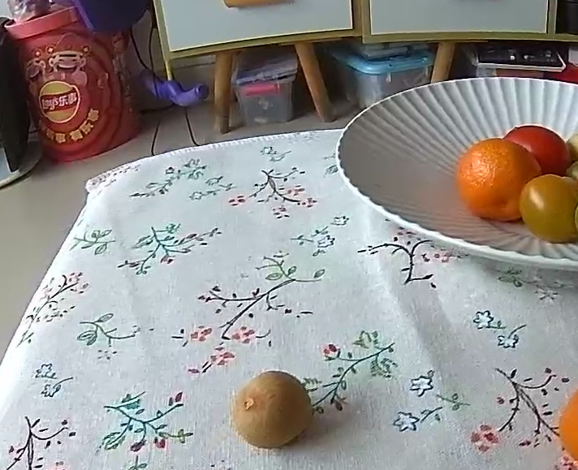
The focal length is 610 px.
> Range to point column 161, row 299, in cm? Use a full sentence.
The estimated depth of point column 161, row 299 from the camera is 28.8cm.
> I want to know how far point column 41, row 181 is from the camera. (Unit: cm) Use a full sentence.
From the lens, point column 41, row 181 is about 124.0cm away.
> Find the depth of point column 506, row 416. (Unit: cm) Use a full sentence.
From the viewpoint of this photo, point column 506, row 416 is 20.1cm away.
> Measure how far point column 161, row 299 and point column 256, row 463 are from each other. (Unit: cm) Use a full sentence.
distance from point column 161, row 299 to point column 256, row 463 is roughly 11.2cm
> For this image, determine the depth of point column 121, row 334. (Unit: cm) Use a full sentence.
Point column 121, row 334 has a depth from the camera of 27.1cm.
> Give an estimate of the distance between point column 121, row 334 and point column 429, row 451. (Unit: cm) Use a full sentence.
The vector from point column 121, row 334 to point column 429, row 451 has a length of 15.1cm.
